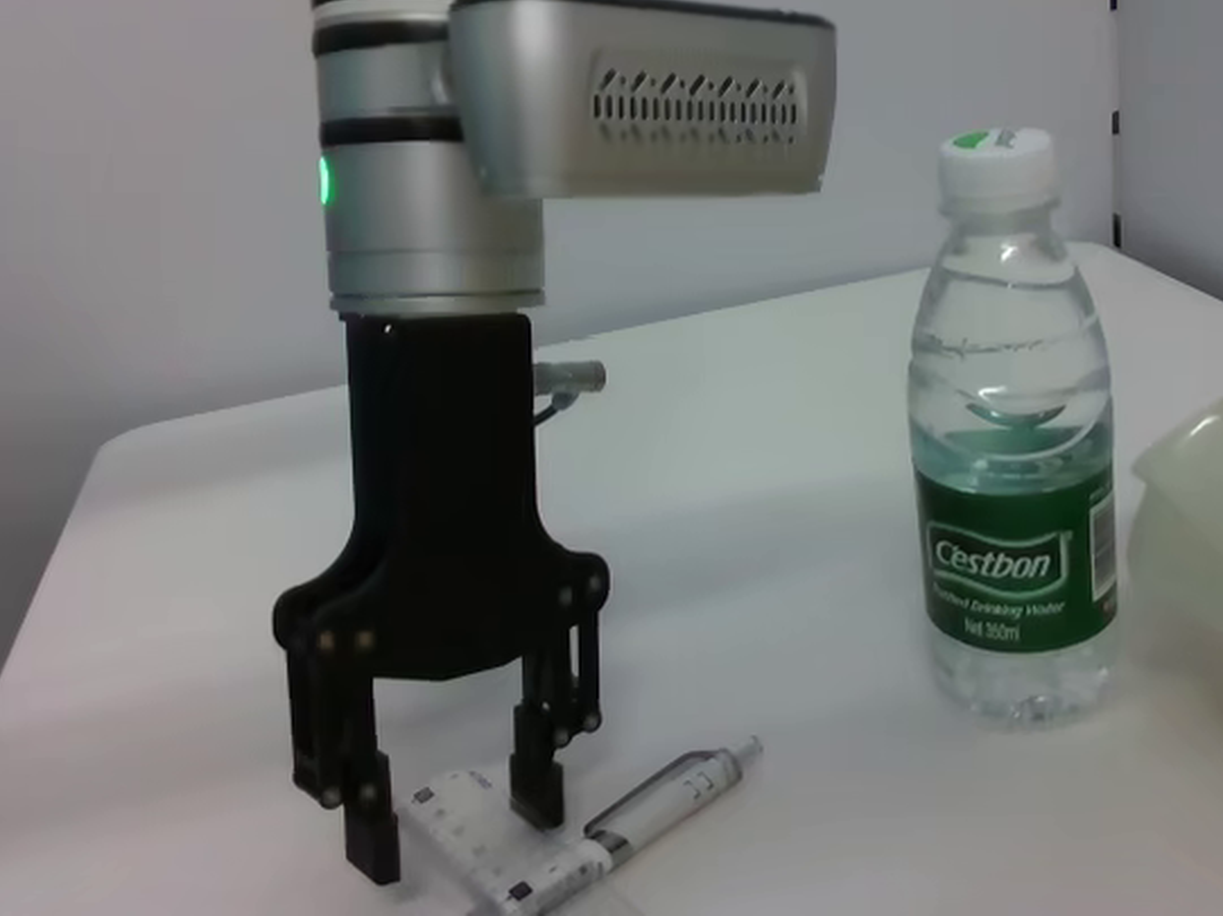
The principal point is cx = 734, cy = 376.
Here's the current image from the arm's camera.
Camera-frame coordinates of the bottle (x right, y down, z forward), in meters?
(0.077, -0.004, 0.386)
